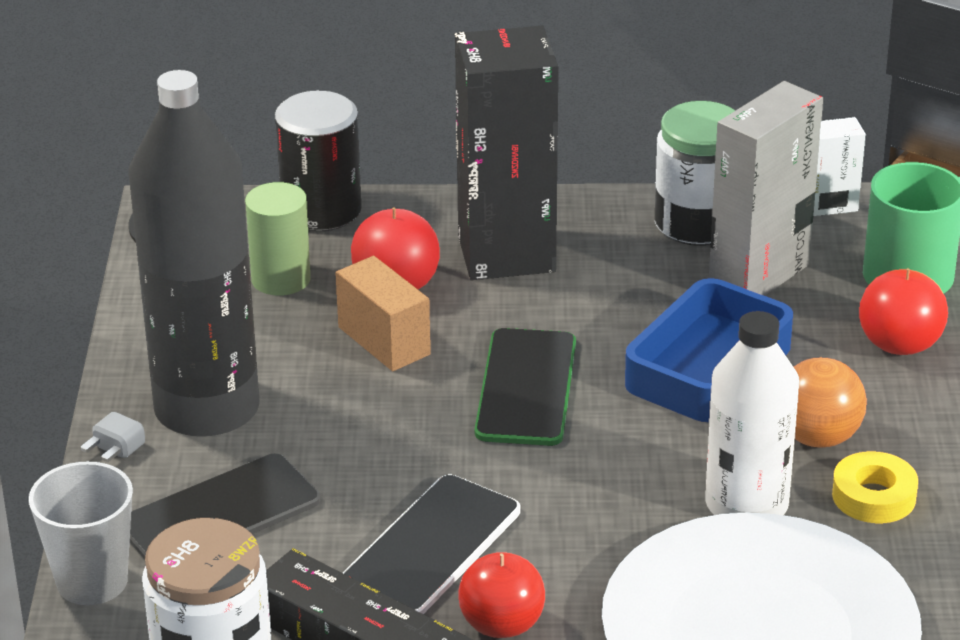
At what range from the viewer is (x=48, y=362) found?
3714mm

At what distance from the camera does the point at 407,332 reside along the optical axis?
2120mm

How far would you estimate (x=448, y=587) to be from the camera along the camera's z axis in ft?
6.263

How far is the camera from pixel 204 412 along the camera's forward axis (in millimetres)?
2049

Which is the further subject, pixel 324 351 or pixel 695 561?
pixel 324 351

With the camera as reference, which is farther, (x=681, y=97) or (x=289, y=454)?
(x=681, y=97)

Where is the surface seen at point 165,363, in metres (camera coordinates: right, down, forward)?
(-0.253, 0.035, 2.029)

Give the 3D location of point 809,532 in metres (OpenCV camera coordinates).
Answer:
(0.253, 0.163, 1.938)

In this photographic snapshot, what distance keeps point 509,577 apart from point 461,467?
20.8cm

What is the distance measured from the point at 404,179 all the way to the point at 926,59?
890 millimetres

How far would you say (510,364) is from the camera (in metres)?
2.125

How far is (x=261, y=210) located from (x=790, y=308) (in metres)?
0.462

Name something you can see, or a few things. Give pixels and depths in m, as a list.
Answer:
- jar (687,171): 2.231 m

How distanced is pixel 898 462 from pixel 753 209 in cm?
27.0

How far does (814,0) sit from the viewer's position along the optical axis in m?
4.583

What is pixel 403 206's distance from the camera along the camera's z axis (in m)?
2.338

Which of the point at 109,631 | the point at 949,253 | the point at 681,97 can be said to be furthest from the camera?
the point at 681,97

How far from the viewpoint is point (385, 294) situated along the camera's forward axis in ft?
6.956
